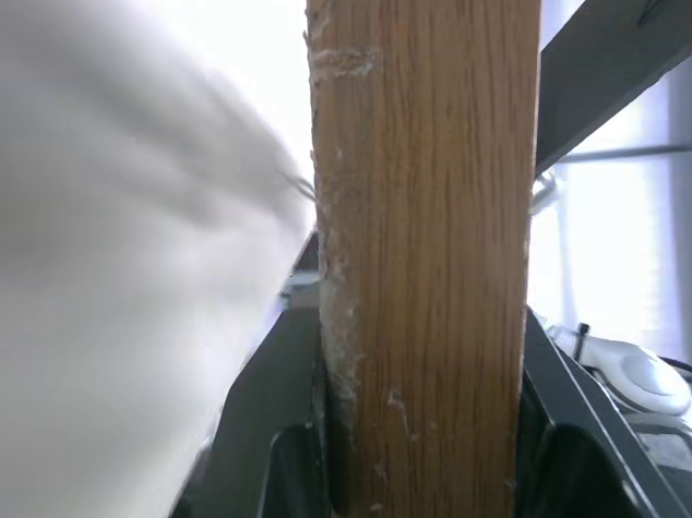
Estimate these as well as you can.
The distance from the camera to the point at 407,488 comes out to 6.2cm.
Relative to the camera, the point at 426,312 sits at a depth of 5.9cm.
Of the point at 234,115 and the point at 506,423, the camera is farther from the point at 234,115.
The distance separating the point at 521,393 and the point at 234,115 is roughly 21.5cm.
